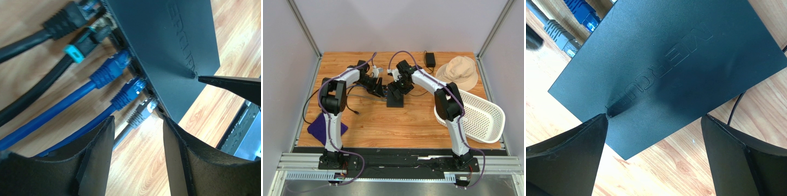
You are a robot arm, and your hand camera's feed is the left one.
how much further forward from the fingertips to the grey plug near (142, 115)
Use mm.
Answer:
15mm
